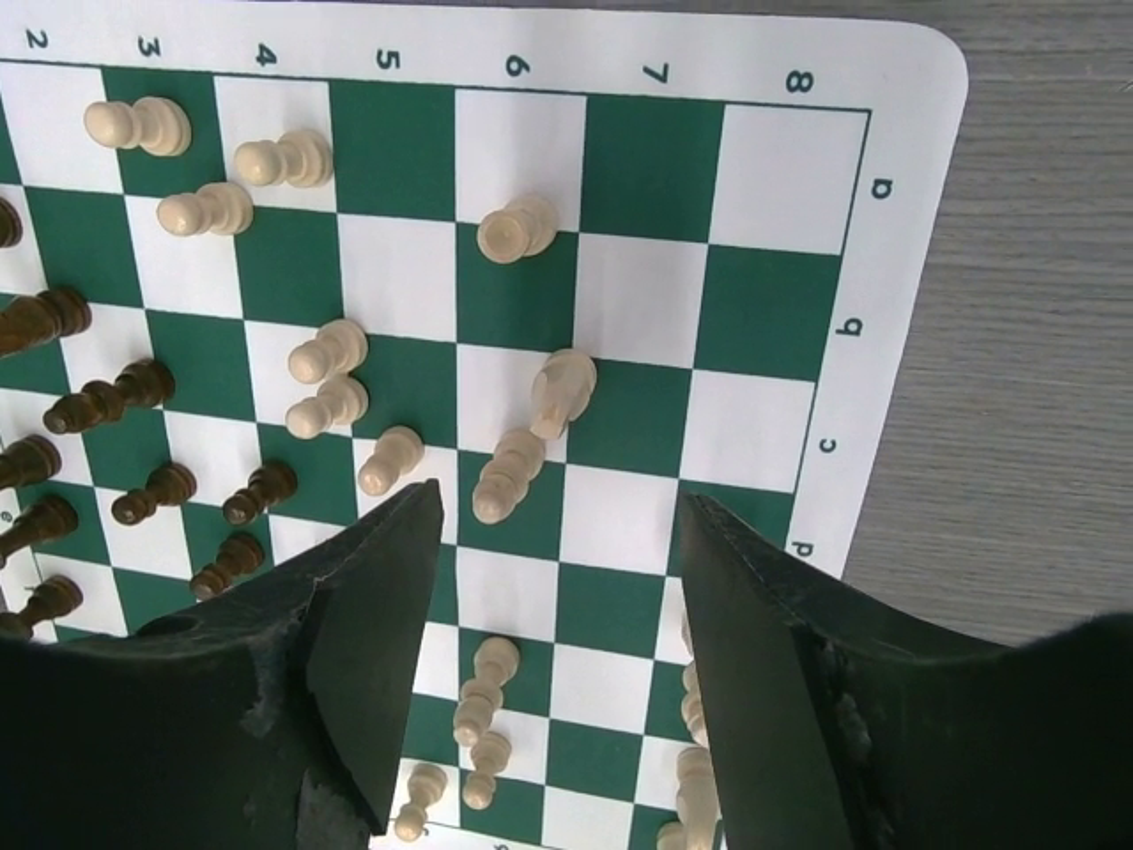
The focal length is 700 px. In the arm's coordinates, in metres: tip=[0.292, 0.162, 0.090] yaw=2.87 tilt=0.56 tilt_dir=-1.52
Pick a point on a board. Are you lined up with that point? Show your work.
Board: at (737, 169)
Where the gripper would land: (607, 403)
Gap right in the image ≈ 0.034 m
Gap up in the image ≈ 0.069 m
Image right, in the arm's axes = (cos(yaw), sin(yaw)) = (cos(2.87), sin(2.87)) = (-0.963, 0.268)
Image up, in the arm's axes = (-sin(yaw), cos(yaw)) = (-0.268, -0.963)
Move = gap right × image right + gap up × image up = 0.034 × (-0.963, 0.268) + 0.069 × (-0.268, -0.963) = (-0.051, -0.057) m
New position = tip + move = (0.292, 0.162) + (-0.051, -0.057) = (0.241, 0.105) m
Distance to move = √((-0.051)² + (-0.057)²) = 0.076 m
Lined up (within 0.02 m)? 0.076 ≥ 0.02, so no
